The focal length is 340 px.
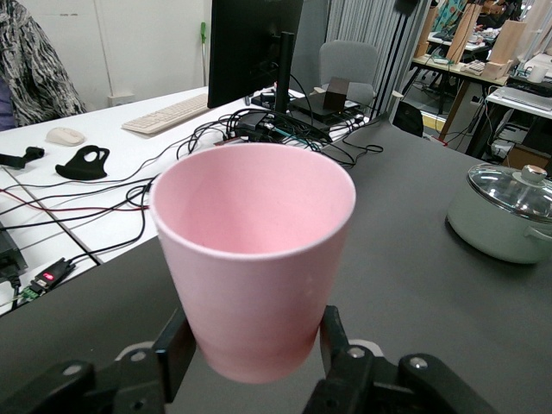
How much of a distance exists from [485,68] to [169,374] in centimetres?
273.0

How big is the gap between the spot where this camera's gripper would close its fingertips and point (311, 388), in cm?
38.5

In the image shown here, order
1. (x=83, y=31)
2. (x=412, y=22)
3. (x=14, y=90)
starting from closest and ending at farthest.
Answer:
(x=412, y=22) → (x=14, y=90) → (x=83, y=31)

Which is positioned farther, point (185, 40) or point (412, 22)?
point (185, 40)

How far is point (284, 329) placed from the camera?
0.118m

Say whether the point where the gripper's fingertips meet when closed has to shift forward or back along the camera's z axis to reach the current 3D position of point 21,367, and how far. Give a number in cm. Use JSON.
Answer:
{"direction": "forward", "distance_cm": 30.4}

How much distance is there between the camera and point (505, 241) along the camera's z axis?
711 mm

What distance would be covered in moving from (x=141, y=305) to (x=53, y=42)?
6.367 ft

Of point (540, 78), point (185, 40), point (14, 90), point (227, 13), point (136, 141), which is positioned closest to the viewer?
point (227, 13)

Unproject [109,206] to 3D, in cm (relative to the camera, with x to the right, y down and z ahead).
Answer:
(-39.4, -0.9, 77.2)

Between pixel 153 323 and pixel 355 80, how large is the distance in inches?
81.21

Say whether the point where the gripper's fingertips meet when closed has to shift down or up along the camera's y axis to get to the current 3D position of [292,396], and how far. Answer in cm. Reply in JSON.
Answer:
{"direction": "down", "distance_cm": 20.4}

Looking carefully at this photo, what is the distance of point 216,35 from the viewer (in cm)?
80.5

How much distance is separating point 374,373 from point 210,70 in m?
0.883

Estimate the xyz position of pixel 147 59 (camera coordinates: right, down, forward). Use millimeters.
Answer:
(-906, -1036, 2281)

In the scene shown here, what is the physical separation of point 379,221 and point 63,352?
0.686 meters

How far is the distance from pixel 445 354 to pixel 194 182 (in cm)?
57.9

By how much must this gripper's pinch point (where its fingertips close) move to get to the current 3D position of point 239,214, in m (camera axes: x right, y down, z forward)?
(-0.009, -0.060, -0.003)

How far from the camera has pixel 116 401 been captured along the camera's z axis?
0.279 ft

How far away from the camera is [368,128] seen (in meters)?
1.298

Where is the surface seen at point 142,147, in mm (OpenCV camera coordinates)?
(-409, -189, 1002)

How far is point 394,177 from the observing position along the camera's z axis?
101.4 cm

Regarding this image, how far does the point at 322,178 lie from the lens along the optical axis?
0.465 feet

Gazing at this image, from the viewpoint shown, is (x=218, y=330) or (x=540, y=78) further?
(x=540, y=78)

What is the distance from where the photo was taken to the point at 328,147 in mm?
1122

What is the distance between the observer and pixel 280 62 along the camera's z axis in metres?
1.027

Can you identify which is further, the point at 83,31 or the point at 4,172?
the point at 83,31
